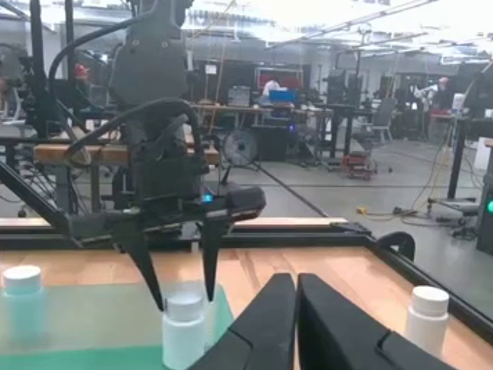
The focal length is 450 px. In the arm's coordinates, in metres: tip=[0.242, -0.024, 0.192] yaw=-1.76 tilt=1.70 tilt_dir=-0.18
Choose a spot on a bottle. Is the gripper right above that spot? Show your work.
Bottle: at (183, 329)
Going straight down, the gripper lands: below the image
Offset right in the image ≈ -0.068 m
Offset up in the image ≈ 0.284 m
Image right, in the arm's axes = (cos(yaw), sin(yaw)) = (cos(-1.76), sin(-1.76)) = (-0.188, -0.982)
Image up, in the arm's axes = (-sin(yaw), cos(yaw)) = (0.982, -0.188)
Move = offset right × image right + offset up × image up = -0.068 × (-0.188, -0.982) + 0.284 × (0.982, -0.188) = (0.292, 0.013) m
Goal = tip + move = (0.242, -0.024) + (0.292, 0.013) = (0.534, -0.011) m
Distance to move = √(0.292² + 0.013²) = 0.292 m
Lined up (within 0.02 m)? 0.292 ≥ 0.02, so no
